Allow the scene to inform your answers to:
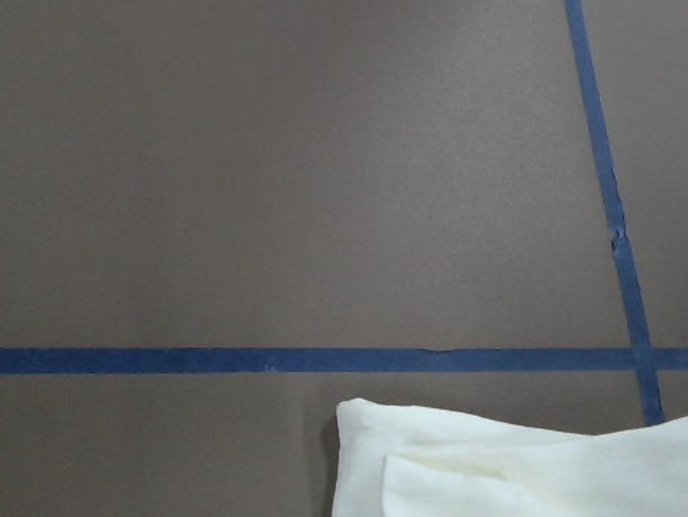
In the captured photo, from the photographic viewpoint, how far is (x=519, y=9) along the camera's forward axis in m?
0.360

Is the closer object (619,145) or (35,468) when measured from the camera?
(35,468)

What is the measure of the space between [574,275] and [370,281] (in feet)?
0.318

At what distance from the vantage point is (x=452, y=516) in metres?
0.258

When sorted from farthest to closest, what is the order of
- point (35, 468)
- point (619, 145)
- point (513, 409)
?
point (619, 145) → point (513, 409) → point (35, 468)

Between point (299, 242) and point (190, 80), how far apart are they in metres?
0.095

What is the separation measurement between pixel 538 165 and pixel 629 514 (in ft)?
0.528

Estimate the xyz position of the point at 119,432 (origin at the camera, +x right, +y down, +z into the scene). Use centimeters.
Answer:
(-8.5, 6.6, 25.8)

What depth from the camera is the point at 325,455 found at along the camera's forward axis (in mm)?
266

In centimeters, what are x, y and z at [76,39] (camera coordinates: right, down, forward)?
(-12.4, -10.2, 31.3)

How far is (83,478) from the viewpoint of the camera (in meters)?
0.251

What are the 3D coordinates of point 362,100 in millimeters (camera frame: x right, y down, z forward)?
(9, -76, 324)

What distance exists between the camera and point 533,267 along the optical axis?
30.9 cm

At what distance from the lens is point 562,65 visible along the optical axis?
352mm

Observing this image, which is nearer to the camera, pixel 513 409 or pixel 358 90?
pixel 513 409

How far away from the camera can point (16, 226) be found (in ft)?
0.919

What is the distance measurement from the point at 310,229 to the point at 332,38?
10.4 cm

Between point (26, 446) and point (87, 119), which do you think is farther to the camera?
point (87, 119)

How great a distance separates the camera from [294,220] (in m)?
0.298

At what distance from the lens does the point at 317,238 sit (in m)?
0.296

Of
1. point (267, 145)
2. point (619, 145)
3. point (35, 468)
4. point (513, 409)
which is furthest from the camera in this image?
point (619, 145)

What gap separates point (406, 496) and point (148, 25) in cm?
24.2

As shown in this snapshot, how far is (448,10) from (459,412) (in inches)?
8.16
